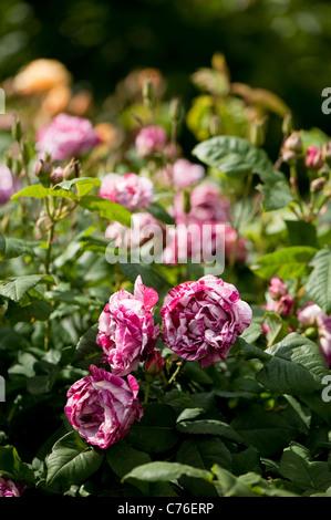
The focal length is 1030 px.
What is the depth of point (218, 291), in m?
0.922
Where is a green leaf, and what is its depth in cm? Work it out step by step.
Position in the image: (166, 472)
Opposite edges: (124, 476), (210, 472)
Apparent span = √((210 − 124)² + (476 − 472)²) = 86 px
True span ≈ 7.0 cm
Distance = focal length × true span / apparent span = 1030 × 7.0 / 86 = 83.8 cm
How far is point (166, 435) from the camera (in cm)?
95.2
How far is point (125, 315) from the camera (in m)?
0.924
